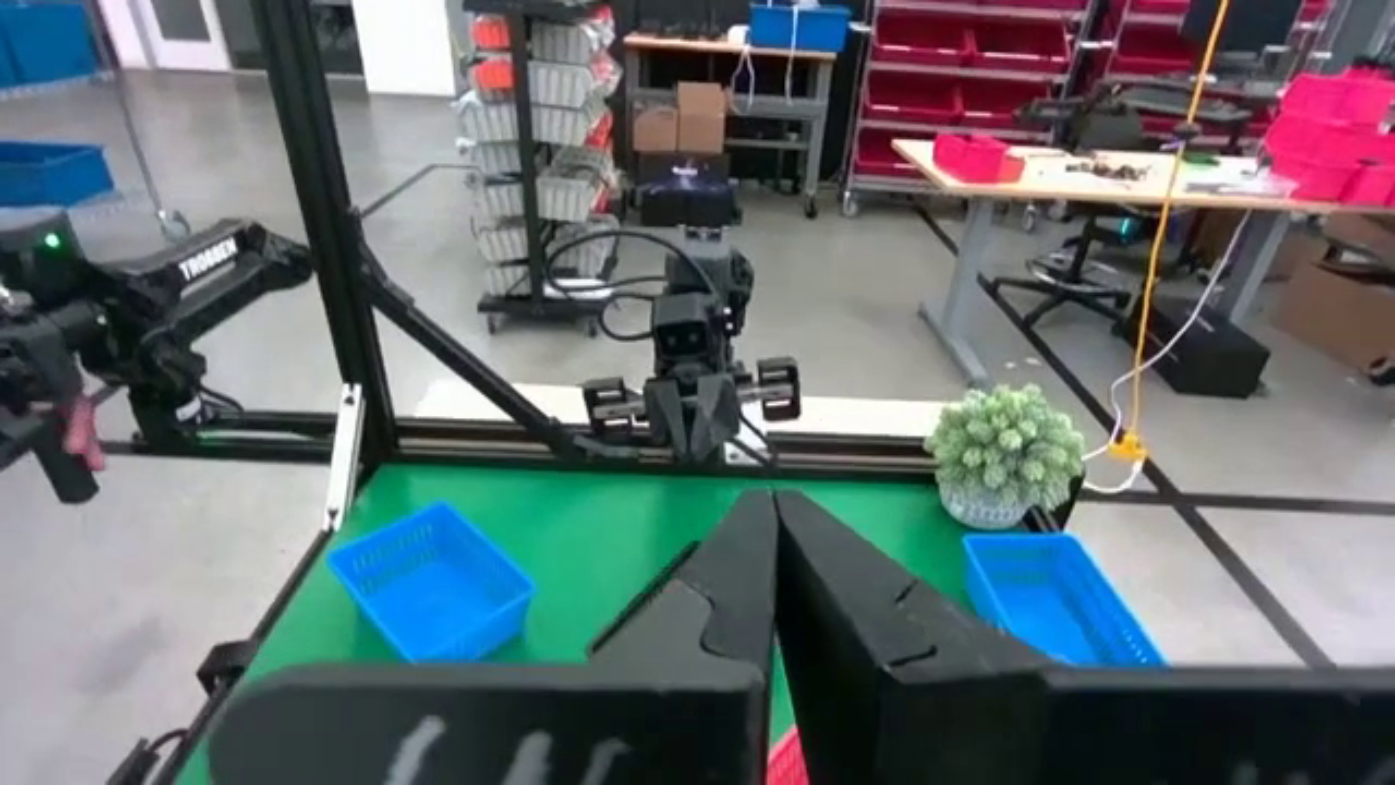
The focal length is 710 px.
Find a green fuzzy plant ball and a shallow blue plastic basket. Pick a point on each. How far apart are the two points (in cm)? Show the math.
Green fuzzy plant ball: pixel (1005, 443), depth ≈ 68.1 cm
Shallow blue plastic basket: pixel (439, 587), depth ≈ 63.9 cm
Difference in the image plane ≈ 54.7 cm
Depth difference = 68.1 − 63.9 = 4.2 cm
Total distance = √(difference in the image plane² + depth difference²) = √(54.7² + 4.2²) = 54.9 cm
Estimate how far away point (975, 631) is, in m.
0.06
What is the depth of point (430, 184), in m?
4.63
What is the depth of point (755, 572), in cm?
7.6
